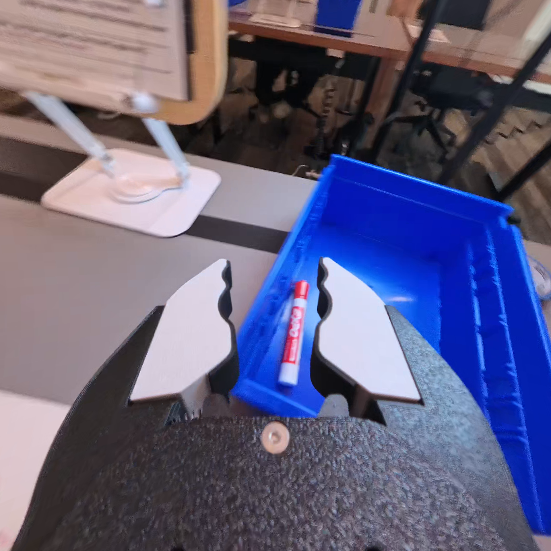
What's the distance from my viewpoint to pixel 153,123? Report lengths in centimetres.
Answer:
Somewhere near 27.3 cm.
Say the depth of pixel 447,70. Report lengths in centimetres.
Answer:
It's about 108.3 cm away.
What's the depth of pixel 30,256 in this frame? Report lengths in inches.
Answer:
Roughly 11.4 in.
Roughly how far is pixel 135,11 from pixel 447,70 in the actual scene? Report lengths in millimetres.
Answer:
Looks like 1488 mm.
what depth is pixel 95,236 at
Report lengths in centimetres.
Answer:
Approximately 31.8 cm.
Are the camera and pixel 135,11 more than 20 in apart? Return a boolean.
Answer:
False
